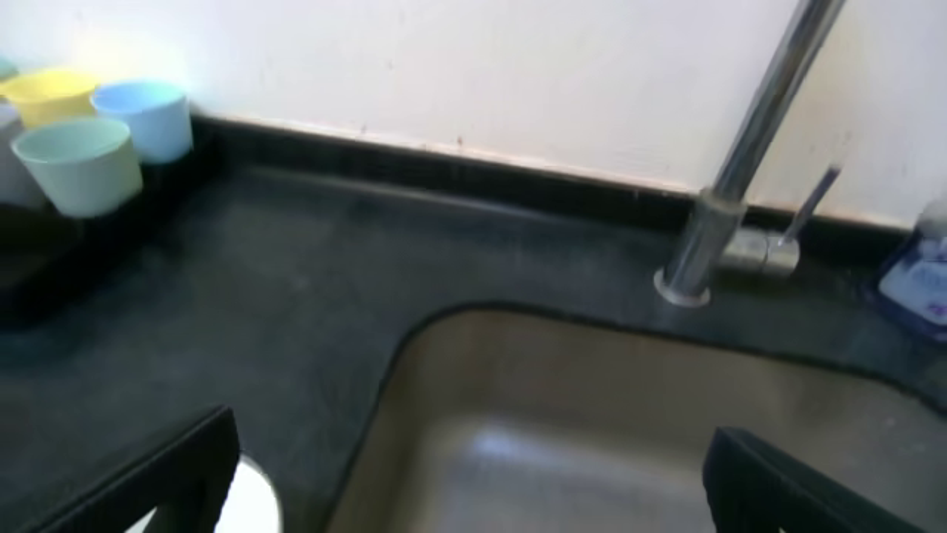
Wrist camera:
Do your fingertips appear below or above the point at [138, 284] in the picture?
below
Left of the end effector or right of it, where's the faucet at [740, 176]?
right
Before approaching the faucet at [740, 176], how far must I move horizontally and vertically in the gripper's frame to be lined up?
0.189 meters right, 0.029 meters down
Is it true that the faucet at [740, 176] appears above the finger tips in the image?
yes
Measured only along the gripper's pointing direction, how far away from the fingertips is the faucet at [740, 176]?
~0.273 meters
